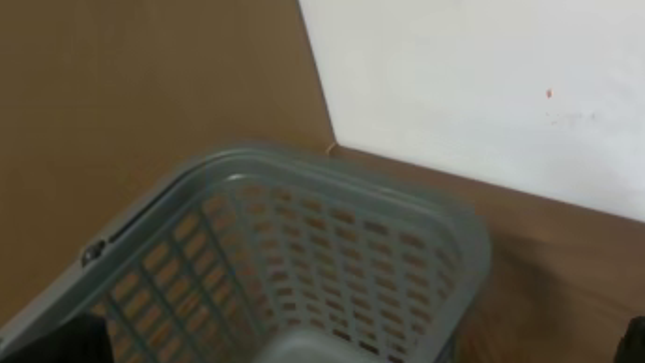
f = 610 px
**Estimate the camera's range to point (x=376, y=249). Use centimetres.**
54.5

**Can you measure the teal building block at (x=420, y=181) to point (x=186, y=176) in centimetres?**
teal building block not visible

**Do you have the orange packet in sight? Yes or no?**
no

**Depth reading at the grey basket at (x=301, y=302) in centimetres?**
67.2

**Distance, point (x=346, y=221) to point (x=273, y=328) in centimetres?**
20.8

